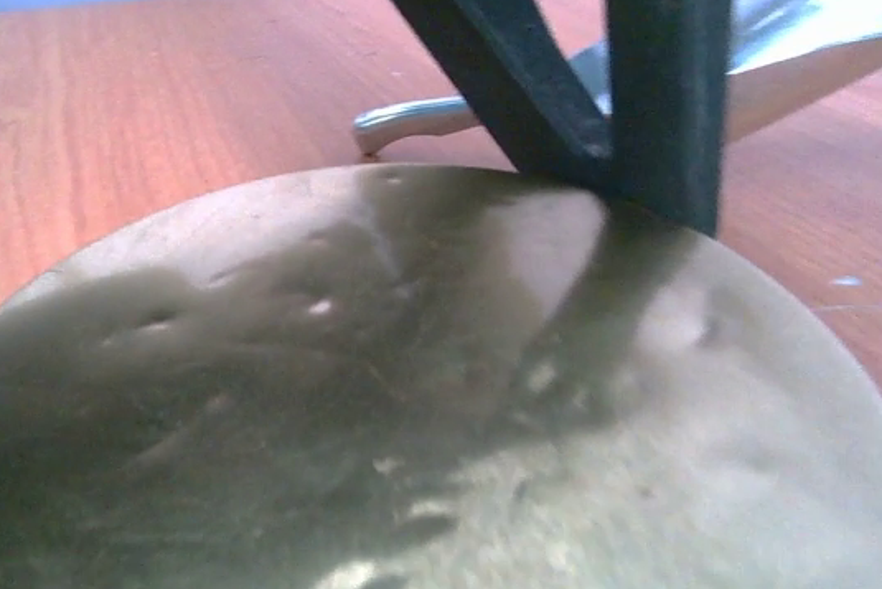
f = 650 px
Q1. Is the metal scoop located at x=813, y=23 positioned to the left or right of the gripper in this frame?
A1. Right.

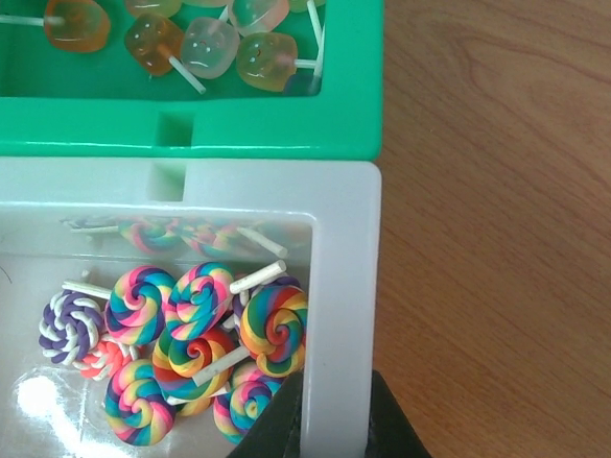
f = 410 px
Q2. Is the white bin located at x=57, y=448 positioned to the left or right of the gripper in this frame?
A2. Left.

